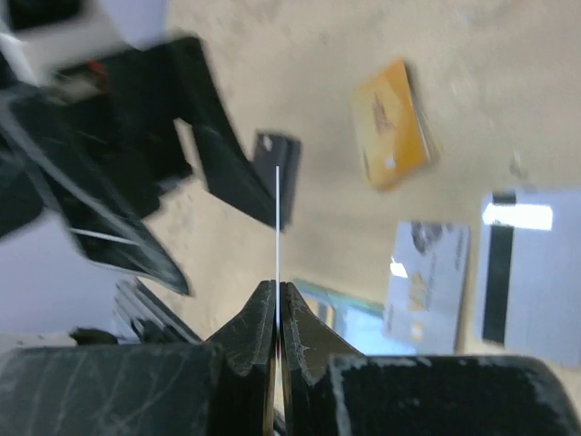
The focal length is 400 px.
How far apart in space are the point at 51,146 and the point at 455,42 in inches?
10.09

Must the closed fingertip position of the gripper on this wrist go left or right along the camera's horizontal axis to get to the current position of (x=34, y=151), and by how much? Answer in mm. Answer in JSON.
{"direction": "left", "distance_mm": 117}

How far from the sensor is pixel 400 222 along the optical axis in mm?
293

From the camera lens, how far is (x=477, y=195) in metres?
0.250

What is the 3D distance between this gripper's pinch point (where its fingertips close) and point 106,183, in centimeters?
11.1

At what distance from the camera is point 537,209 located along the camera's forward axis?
8.32 inches

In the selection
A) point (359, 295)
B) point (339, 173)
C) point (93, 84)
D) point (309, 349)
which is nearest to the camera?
point (309, 349)

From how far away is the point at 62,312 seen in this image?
77.2cm

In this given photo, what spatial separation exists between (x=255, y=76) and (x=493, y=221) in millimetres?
333

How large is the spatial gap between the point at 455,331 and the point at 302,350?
0.208 m

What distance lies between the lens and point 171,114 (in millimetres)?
242

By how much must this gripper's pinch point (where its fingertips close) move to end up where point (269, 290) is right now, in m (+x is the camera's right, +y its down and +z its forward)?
(-0.003, -0.005, -0.021)

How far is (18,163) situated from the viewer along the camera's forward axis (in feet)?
0.897

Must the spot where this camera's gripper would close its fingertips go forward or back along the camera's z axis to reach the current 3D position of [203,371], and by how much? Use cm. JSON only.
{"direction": "back", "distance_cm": 11.6}

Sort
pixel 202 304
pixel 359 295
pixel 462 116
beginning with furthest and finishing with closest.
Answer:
pixel 202 304, pixel 359 295, pixel 462 116

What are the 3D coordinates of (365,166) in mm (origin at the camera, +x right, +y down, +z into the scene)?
(59, -40, 313)

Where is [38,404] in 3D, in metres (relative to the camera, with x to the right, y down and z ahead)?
(-0.020, 0.015, 0.030)

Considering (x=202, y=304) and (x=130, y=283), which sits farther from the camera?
(x=130, y=283)

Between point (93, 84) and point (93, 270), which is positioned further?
point (93, 270)

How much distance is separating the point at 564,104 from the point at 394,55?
0.132 m

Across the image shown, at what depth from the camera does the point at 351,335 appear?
0.311 metres

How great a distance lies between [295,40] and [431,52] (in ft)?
0.570

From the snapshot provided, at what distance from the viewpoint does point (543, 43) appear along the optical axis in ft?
0.743

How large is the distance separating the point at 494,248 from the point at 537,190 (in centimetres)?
4.0

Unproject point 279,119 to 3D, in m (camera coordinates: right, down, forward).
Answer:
(-0.013, -0.105, 0.424)

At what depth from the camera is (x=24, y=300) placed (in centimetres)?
72.7

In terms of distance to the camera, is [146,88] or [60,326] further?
[60,326]
